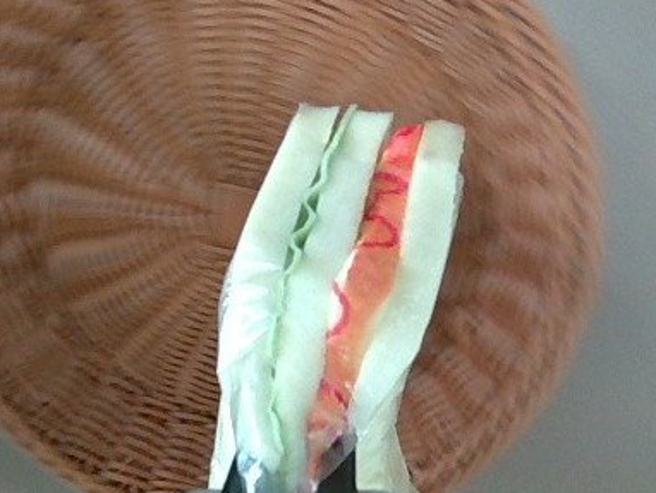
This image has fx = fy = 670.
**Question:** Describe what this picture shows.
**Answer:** A sandwich partly covered in clear plastic is held over a round brown woven basket on a plain grey surface.

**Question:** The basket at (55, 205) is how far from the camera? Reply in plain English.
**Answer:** The camera sees the basket at (55, 205) at a depth of 12.8 inches.

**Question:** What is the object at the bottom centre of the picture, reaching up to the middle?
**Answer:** It is a sandwich in clear plastic wrap.

